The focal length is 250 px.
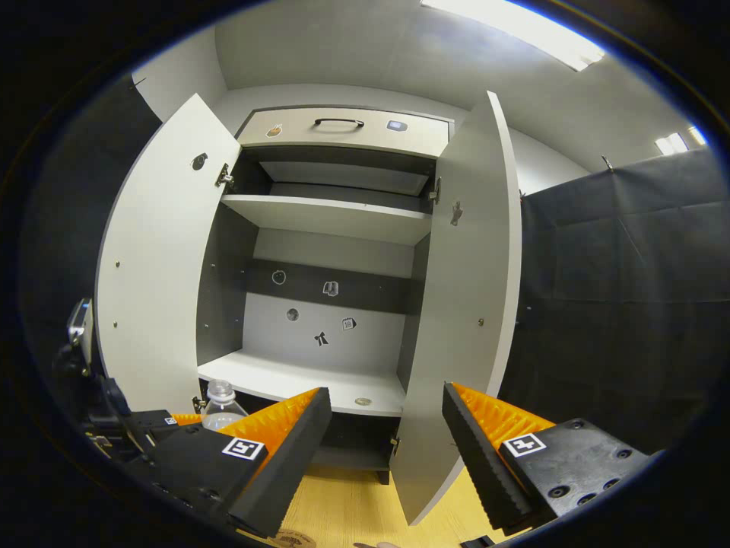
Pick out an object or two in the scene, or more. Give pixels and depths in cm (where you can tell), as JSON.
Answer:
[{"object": "wall", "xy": [631, 289]}, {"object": "table", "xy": [350, 510]}, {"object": "dark handle", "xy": [338, 121], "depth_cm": 23.3}]

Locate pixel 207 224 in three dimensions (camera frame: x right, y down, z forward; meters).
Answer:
(-0.167, -0.059, 0.214)

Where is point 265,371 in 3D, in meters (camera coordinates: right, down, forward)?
(-0.128, 0.139, 0.267)

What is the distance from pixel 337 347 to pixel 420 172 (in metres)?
0.29

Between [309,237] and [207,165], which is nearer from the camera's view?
[207,165]

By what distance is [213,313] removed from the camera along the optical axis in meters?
0.25

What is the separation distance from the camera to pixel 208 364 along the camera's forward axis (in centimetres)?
23.4

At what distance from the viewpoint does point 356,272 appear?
34.0cm

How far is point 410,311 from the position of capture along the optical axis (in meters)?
0.31

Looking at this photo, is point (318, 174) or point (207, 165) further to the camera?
point (318, 174)

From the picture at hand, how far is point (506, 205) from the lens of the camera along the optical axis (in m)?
0.10

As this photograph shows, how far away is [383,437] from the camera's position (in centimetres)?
28.3

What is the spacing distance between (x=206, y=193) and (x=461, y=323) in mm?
262

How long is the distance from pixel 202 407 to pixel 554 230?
0.80 metres

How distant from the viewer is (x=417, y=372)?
0.20 m

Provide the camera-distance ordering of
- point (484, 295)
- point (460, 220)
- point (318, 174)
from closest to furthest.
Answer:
point (484, 295) → point (460, 220) → point (318, 174)

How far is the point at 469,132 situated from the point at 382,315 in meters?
0.28

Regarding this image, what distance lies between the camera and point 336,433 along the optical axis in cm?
28.6
